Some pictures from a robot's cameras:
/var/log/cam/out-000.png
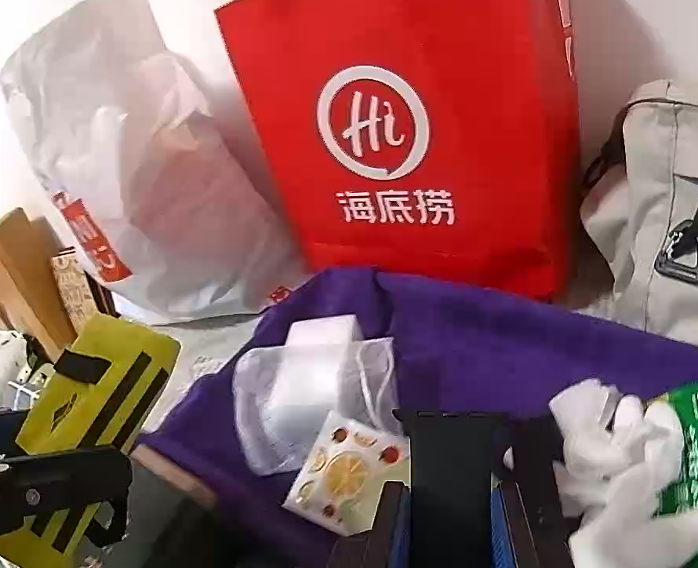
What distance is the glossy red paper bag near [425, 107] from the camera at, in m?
Estimated at 0.290 m.
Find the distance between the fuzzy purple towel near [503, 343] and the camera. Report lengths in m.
Its depth is about 0.319 m.
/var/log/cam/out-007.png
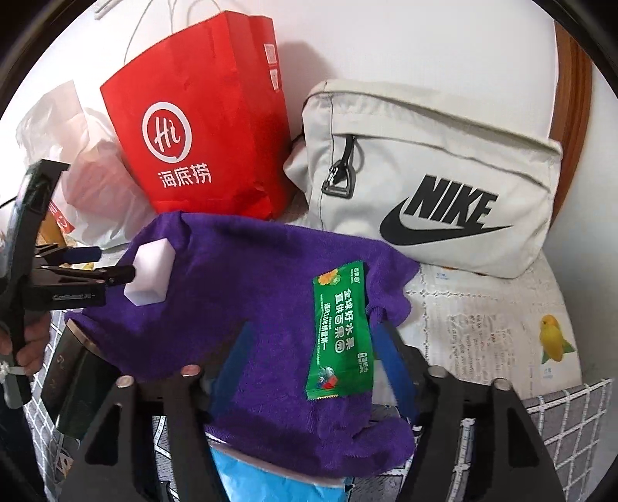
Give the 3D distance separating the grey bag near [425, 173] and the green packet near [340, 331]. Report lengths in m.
About 0.157 m, straight-line.
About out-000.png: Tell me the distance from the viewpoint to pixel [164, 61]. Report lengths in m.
It's 0.360 m away.
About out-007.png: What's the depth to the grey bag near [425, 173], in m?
I'd estimate 0.188 m.
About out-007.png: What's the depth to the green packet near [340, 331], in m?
Its depth is about 0.182 m.
